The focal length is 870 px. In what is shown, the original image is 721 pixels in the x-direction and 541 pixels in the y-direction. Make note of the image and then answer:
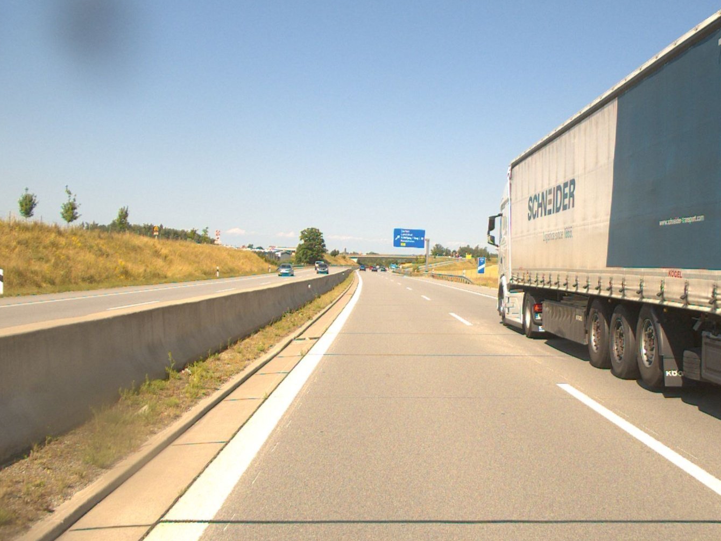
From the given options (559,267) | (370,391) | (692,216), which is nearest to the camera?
(692,216)

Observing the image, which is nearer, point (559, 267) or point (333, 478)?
point (333, 478)

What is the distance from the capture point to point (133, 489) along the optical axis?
20.6 ft

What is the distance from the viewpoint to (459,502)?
5.67m

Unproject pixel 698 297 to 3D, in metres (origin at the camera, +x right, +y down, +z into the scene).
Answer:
(3.63, 0.28, 9.15)

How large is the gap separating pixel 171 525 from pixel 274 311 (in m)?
17.5

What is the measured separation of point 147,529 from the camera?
5.34 meters

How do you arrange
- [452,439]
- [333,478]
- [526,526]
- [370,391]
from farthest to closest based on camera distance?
[370,391]
[452,439]
[333,478]
[526,526]

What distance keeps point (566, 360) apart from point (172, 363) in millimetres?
6556

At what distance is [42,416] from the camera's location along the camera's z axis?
7.27m

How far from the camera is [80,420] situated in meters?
8.04

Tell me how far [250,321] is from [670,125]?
35.5ft

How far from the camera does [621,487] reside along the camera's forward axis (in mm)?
5986

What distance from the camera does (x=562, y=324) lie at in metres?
16.0

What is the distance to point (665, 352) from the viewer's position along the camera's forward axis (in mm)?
10537

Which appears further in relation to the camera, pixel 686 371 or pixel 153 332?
pixel 153 332

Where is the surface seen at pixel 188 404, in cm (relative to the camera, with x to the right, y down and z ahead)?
(-184, 137, 946)

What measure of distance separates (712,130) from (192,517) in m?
6.43

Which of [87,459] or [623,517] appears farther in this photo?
[87,459]

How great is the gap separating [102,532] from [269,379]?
22.2ft

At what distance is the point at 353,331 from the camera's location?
67.9 ft

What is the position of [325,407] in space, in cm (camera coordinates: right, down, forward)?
(-38, 143, 955)

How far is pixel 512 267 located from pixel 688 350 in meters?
12.0
